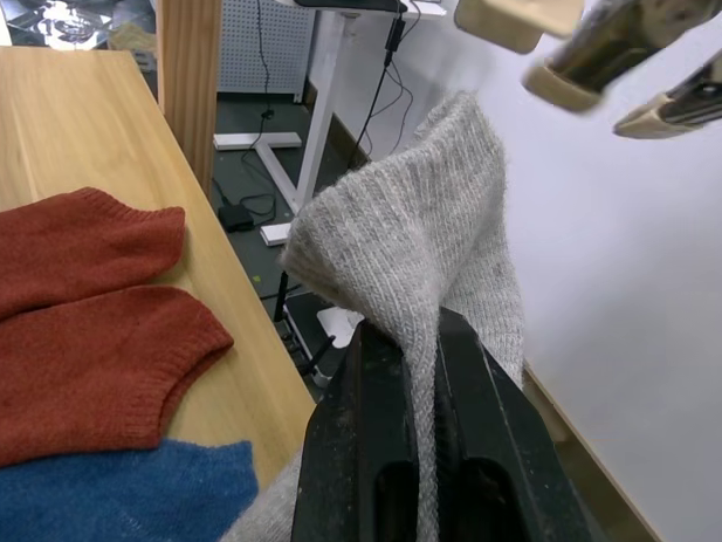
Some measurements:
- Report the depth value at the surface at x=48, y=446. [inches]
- Estimated at 7.6 inches.
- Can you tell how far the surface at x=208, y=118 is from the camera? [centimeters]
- I'd estimate 45.2 centimeters.
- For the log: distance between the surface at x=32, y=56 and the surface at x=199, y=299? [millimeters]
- The distance is about 357 millimeters.
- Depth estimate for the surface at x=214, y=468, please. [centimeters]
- Close to 21.3 centimeters.
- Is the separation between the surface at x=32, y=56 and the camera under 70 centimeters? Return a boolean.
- True
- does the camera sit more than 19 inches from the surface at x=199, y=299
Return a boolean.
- False
